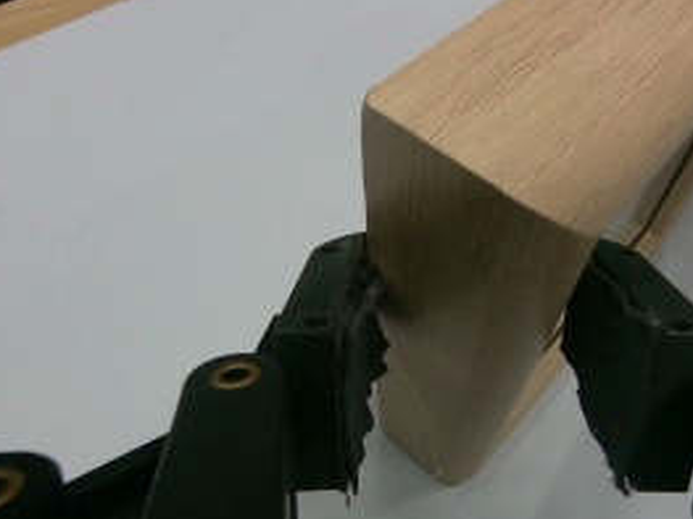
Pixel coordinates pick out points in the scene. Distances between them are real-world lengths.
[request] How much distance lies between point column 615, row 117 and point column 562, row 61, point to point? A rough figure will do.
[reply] The distance is about 1 centimeter.
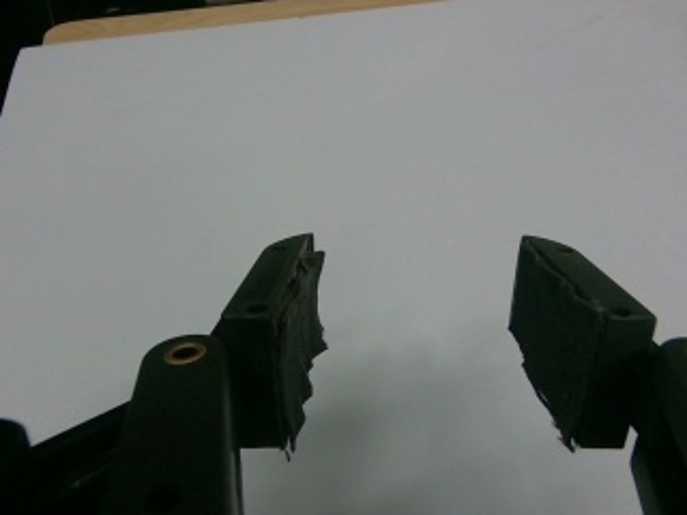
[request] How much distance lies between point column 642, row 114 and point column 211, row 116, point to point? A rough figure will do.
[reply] The distance is about 26 centimeters.
